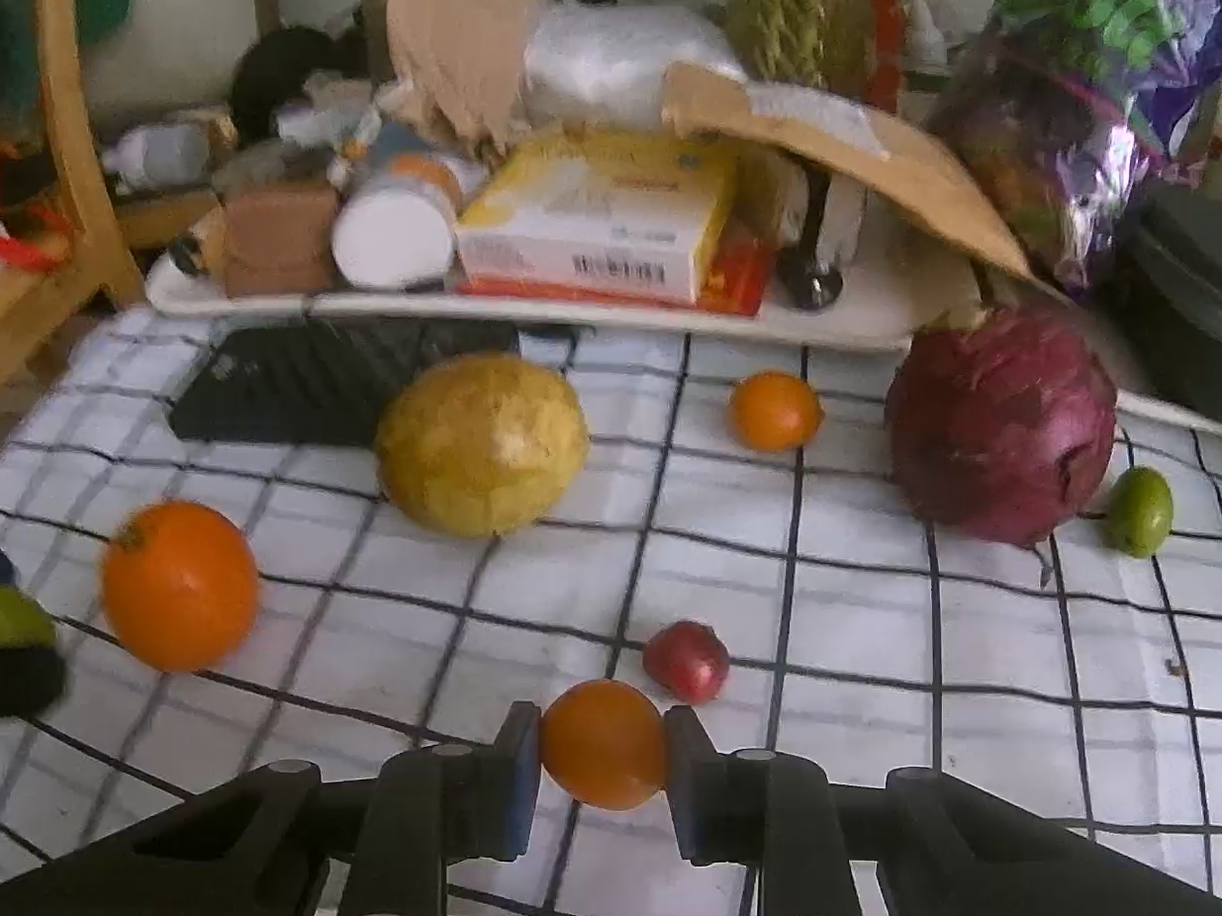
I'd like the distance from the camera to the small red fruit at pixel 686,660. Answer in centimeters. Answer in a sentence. From the lens, the small red fruit at pixel 686,660 is about 18.7 centimeters away.
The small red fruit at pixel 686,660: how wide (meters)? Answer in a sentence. A gripper closing on the small red fruit at pixel 686,660 needs an opening of about 0.021 meters.
